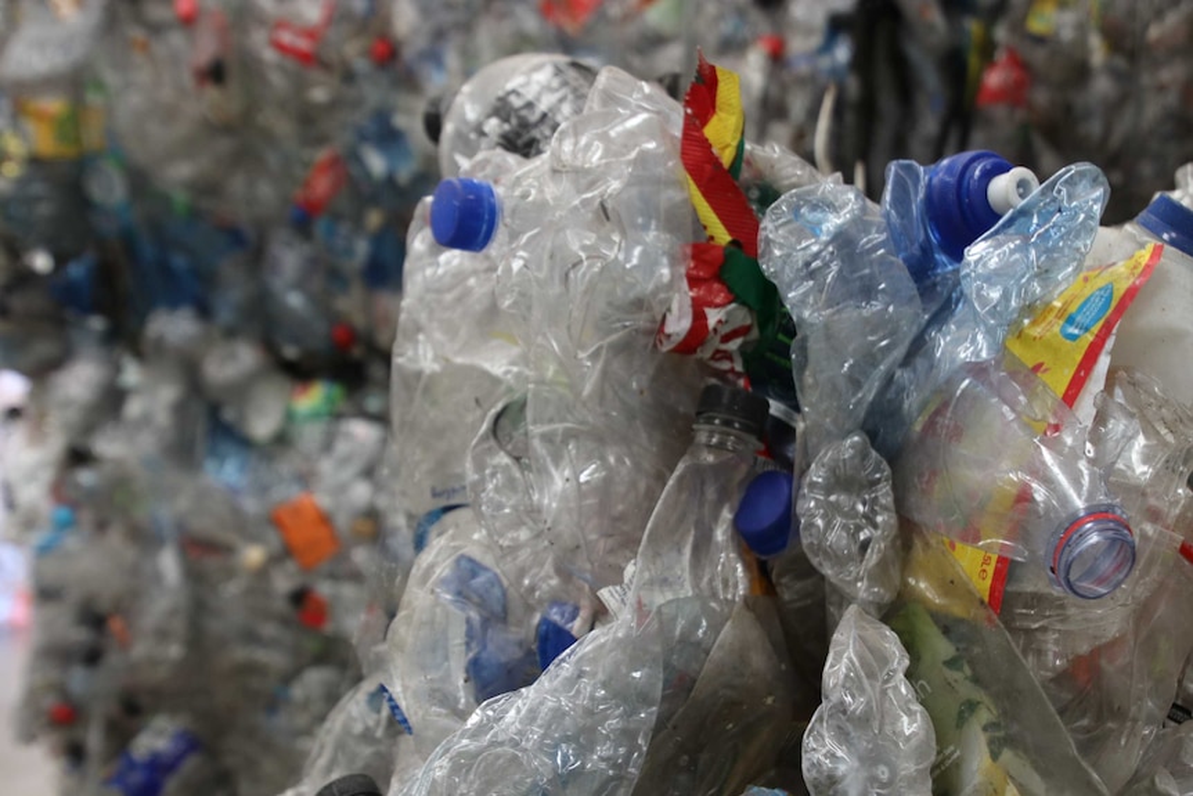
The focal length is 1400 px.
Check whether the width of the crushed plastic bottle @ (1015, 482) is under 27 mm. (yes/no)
no
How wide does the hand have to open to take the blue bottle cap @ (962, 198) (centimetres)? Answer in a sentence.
The width of the blue bottle cap @ (962, 198) is 4.4 cm.
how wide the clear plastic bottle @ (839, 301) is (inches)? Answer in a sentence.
The clear plastic bottle @ (839, 301) is approximately 2.1 in in width.
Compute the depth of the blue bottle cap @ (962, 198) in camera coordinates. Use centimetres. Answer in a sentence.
The estimated depth of the blue bottle cap @ (962, 198) from the camera is 58.2 cm.
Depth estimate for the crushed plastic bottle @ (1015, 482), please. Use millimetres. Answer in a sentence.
The crushed plastic bottle @ (1015, 482) is at a depth of 544 mm.
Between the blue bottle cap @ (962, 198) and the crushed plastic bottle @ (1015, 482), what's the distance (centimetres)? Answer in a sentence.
As the crow flies, the blue bottle cap @ (962, 198) to the crushed plastic bottle @ (1015, 482) is 12.2 cm.
